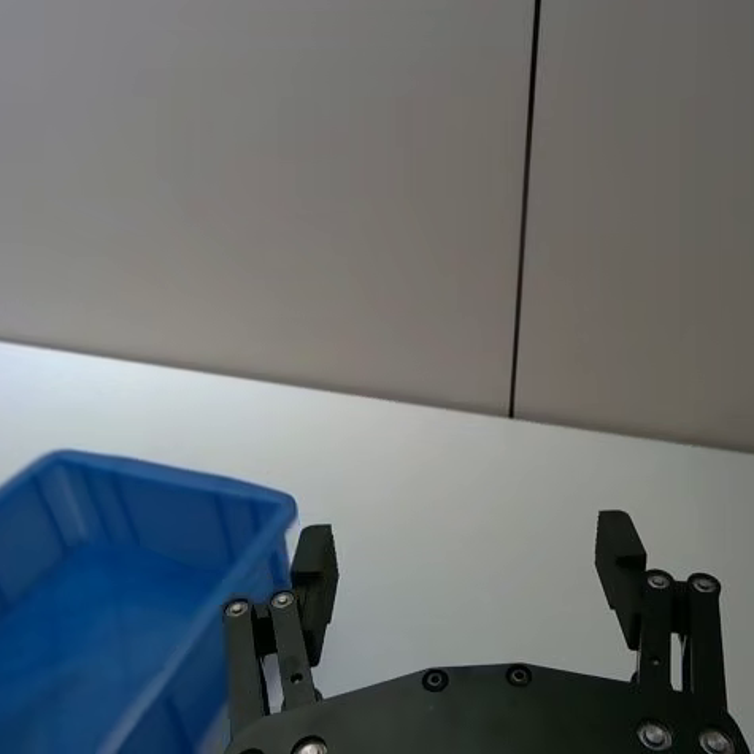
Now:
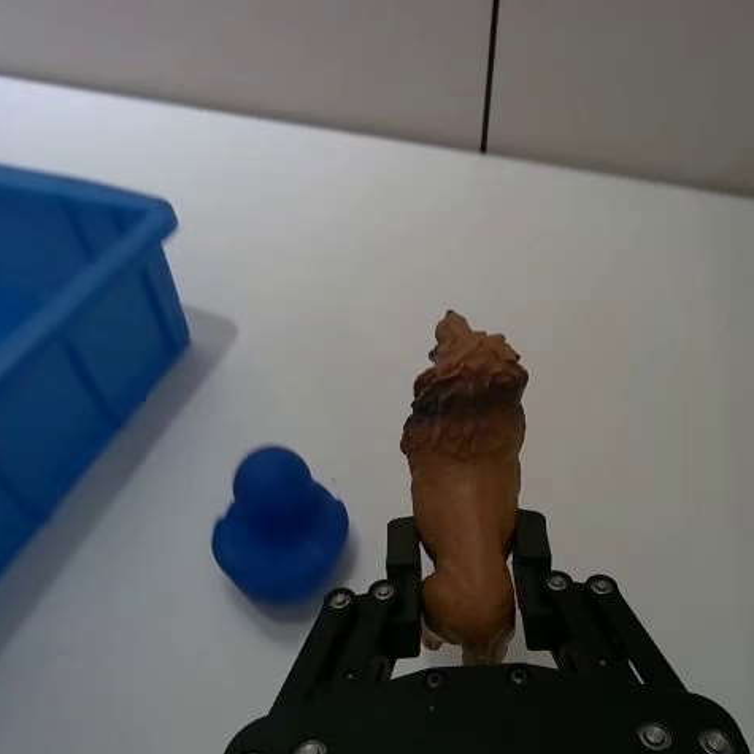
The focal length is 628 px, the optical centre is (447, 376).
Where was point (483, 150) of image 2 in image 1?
[511, 415]
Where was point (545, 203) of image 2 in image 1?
[563, 462]
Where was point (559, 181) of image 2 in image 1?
[573, 441]
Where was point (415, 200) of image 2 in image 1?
[459, 463]
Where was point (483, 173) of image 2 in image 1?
[511, 433]
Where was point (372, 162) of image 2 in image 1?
[423, 429]
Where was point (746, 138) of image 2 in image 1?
[718, 406]
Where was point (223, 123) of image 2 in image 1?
[303, 397]
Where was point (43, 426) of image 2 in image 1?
[206, 680]
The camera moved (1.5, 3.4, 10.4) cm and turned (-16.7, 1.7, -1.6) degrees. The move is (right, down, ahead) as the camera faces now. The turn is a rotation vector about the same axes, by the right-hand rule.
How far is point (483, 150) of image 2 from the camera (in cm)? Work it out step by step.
Same point in image 1: (511, 415)
Lens distortion: small
With the camera's turn undone = (511, 415) rotated by (16.7, -1.7, 1.6) degrees = (495, 231)
Shift in y = 231 - 150 = 81 px
Pixels from centre = 231 - 376 = -145 px
Depth = (focal length · move down - pixels from centre · move ahead) / shift = (628 · 3.4 - (-145) · 10.4) / 81 = (2135.2 - (-1508)) / 81 = 3643.2 / 81 = 45.0 cm
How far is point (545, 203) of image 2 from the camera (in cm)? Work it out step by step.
Same point in image 1: (563, 462)
Lens distortion: small
With the camera's turn undone = (563, 462) rotated by (16.7, -1.7, 1.6) degrees = (544, 281)
Shift in y = 281 - 203 = 78 px
Pixels from centre = 281 - 376 = -95 px
Depth = (focal length · move down - pixels from centre · move ahead) / shift = (628 · 3.4 - (-95) · 10.4) / 78 = (2135.2 - (-988)) / 78 = 3123.2 / 78 = 40.0 cm
